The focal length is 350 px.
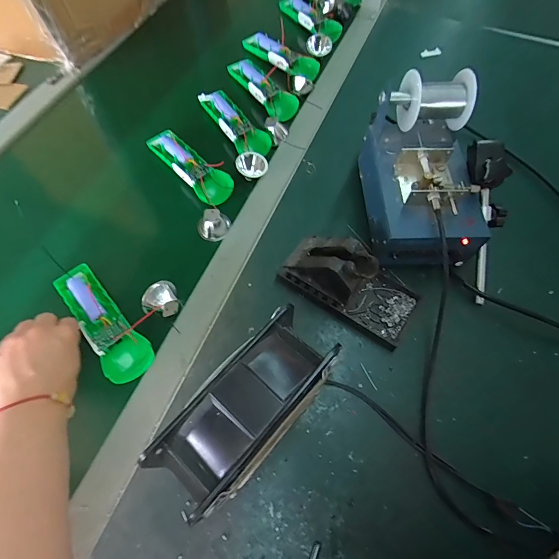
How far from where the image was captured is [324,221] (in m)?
0.469

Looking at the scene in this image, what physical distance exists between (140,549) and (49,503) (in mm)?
112

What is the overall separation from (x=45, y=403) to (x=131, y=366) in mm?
85

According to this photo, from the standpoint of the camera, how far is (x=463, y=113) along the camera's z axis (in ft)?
1.190

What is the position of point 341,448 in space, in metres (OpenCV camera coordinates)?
(0.061, 0.166, 0.347)

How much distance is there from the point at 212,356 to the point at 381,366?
18.5cm

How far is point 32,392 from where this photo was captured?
30.6cm

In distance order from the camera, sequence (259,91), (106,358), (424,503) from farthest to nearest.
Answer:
1. (259,91)
2. (106,358)
3. (424,503)

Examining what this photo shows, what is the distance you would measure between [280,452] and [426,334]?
20.0 cm

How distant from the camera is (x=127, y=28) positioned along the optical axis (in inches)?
24.42

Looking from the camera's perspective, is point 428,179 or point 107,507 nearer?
point 107,507

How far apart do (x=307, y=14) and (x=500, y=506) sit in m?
0.699

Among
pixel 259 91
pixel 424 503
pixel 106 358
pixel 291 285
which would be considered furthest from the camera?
pixel 259 91

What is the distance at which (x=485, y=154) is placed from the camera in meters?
0.357

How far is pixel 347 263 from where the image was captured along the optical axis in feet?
1.185

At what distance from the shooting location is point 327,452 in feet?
1.133

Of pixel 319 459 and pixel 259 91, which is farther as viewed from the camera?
pixel 259 91

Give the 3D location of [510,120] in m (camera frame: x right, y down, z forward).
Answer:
(0.316, -0.218, 0.484)

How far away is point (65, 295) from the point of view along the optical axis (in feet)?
1.336

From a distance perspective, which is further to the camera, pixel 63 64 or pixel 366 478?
pixel 63 64

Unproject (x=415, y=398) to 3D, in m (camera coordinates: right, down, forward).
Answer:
(0.139, 0.123, 0.363)

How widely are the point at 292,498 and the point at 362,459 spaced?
7.5 cm

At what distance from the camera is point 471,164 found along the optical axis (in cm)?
38.1
